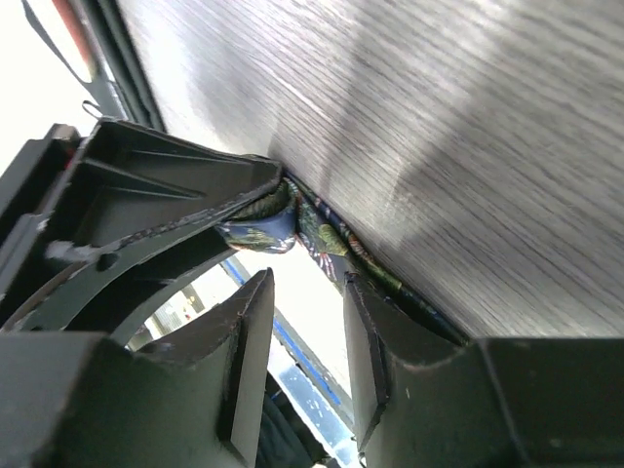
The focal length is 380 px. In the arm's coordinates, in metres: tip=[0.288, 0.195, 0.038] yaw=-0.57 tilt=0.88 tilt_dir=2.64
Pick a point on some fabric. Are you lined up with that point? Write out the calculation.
Fabric: at (291, 214)
Going straight down, the gripper lands at: (348, 249)
Error right in the picture ~ -0.033 m
Error up in the picture ~ -0.003 m
Picture right, in the arm's axes = (cos(yaw), sin(yaw)) = (cos(-0.57), sin(-0.57)) = (0.842, -0.540)
Picture up, in the arm's axes = (-sin(yaw), cos(yaw)) = (0.540, 0.842)
Move = error right * picture right + error up * picture up = -0.033 * (0.842, -0.540) + (-0.003) * (0.540, 0.842) = (-0.029, 0.015) m
Target = tip + move = (0.288, 0.195) + (-0.029, 0.015) = (0.259, 0.210) m
Length of the move = sqrt((-0.029)**2 + 0.015**2) = 0.033 m
Lined up (within 0.02 m)? 0.033 >= 0.02, so no
